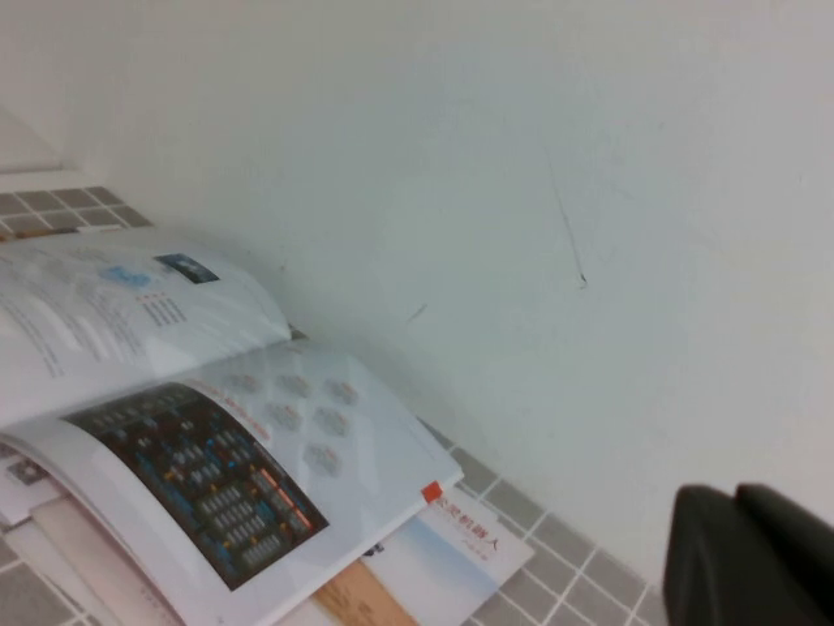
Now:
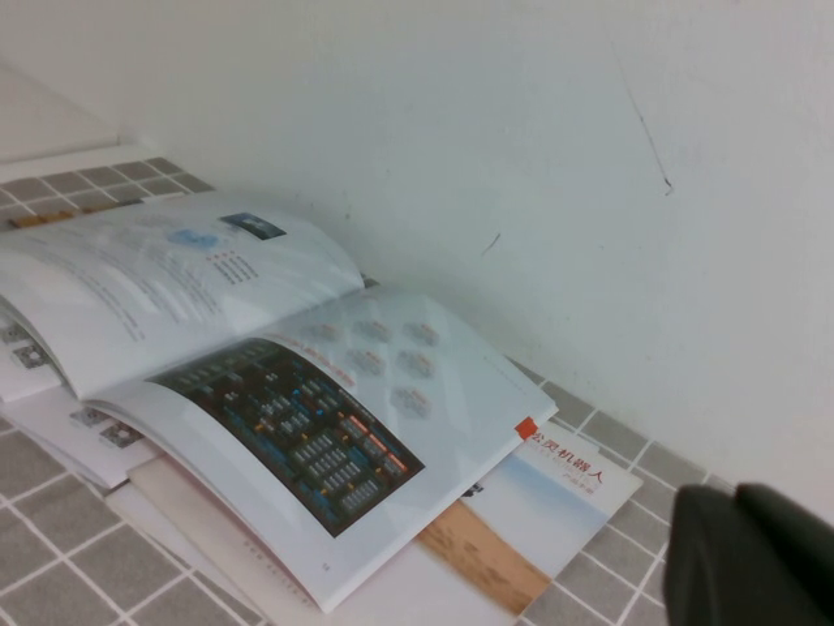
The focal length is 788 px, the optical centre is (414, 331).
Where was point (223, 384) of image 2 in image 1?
[137, 428]
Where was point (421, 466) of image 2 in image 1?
[325, 523]
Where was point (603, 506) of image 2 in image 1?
[496, 573]
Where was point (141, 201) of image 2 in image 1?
[76, 230]
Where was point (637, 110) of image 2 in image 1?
[558, 207]
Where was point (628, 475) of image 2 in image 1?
[522, 544]
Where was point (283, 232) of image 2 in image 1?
[216, 278]
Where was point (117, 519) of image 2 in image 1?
[14, 557]
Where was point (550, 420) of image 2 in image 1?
[455, 485]
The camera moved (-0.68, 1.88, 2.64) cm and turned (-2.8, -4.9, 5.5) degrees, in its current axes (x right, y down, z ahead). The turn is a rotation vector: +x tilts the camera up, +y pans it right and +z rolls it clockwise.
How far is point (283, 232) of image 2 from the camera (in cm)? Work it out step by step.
In image 1: (216, 278)
Lens distortion: small
Corrected for the turn = (216, 278) rotated by (2.8, 4.9, -5.5) degrees = (280, 256)
Disparity in y = 256 - 232 = 24 px
Pixels from centre = 256 - 331 = -75 px
Depth = (focal length * move down - pixels from centre * move ahead) / disparity = (788 * 1.88 - (-75) * 2.64) / 24 = (1481.44 - (-198)) / 24 = 1679.44 / 24 = 70.0 cm
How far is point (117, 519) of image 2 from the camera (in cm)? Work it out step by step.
In image 1: (14, 557)
Lens distortion: small
Corrected for the turn = (14, 557) rotated by (2.8, 4.9, -5.5) degrees = (120, 541)
Disparity in y = 541 - 519 = 22 px
Pixels from centre = 541 - 331 = 210 px
Depth = (focal length * move down - pixels from centre * move ahead) / disparity = (788 * 1.88 - 210 * 2.64) / 22 = (1481.44 - 554.4) / 22 = 927.04 / 22 = 42.1 cm
